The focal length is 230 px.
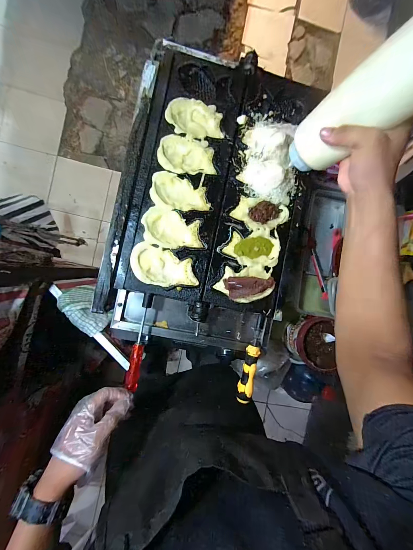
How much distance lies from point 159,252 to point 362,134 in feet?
1.203

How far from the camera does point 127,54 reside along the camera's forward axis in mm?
1340

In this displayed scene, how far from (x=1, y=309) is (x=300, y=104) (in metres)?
0.779

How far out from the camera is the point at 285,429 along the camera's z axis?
4.811 ft

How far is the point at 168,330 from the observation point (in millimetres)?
529

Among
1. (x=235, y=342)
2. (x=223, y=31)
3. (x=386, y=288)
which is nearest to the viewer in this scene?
(x=386, y=288)

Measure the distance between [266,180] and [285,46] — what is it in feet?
5.082

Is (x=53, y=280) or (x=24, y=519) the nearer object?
(x=24, y=519)

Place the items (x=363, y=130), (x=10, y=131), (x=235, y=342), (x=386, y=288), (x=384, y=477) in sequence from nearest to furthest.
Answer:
1. (x=384, y=477)
2. (x=363, y=130)
3. (x=386, y=288)
4. (x=235, y=342)
5. (x=10, y=131)

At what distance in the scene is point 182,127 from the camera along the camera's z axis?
484mm

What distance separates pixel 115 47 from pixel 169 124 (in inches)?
53.88

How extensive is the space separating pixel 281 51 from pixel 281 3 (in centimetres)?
27.3

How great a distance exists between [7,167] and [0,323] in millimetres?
1217

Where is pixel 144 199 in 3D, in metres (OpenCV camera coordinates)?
(-0.127, -0.155, 0.481)

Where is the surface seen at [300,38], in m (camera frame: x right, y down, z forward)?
(0.573, -1.437, 1.425)

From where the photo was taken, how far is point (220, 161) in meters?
0.495

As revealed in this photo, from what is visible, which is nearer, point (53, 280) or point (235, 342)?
point (235, 342)

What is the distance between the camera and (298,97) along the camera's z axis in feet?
1.710

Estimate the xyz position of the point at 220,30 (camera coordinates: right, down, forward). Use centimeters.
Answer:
(8.4, -145.3, 139.6)

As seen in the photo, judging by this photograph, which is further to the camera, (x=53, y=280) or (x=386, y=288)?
(x=53, y=280)

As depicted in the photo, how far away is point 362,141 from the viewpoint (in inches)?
11.85

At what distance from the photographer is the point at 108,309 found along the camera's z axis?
50.8cm

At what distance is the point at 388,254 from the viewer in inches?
12.95
